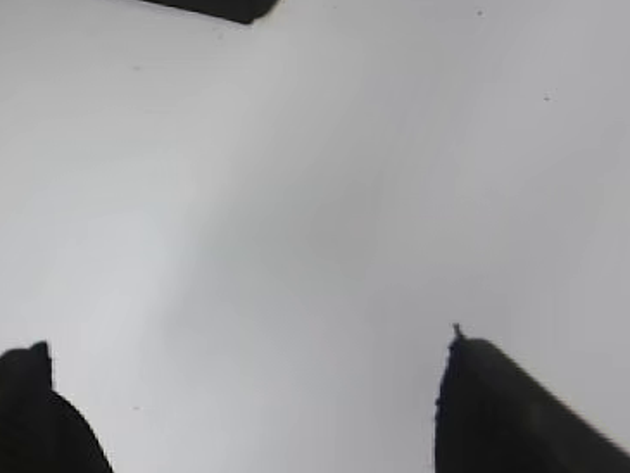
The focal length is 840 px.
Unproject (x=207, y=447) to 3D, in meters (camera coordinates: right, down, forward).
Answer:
(-0.046, 0.092, 0.365)

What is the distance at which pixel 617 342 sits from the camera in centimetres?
37.3

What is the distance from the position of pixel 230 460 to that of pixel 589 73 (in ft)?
0.741

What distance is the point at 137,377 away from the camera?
1.192 feet

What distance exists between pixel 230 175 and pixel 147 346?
0.082m

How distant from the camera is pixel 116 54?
36.2 cm

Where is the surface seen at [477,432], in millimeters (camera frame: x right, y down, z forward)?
(20, 24, 105)

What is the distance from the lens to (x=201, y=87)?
363 mm

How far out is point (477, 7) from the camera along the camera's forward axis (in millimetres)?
369

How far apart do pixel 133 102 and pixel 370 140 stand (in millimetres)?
104

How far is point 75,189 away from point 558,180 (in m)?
0.208

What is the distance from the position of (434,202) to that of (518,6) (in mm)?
91

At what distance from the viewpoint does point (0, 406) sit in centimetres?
9.5

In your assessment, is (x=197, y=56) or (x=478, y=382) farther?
(x=197, y=56)

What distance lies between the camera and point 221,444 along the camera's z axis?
1.199ft

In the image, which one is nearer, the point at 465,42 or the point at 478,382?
the point at 478,382

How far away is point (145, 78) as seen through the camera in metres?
0.362

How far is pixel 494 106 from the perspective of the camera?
1.212ft

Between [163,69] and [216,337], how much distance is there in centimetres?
11.8

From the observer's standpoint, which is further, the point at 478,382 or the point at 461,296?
the point at 461,296

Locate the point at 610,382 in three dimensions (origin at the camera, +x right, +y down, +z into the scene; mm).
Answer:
(125, 62, 373)
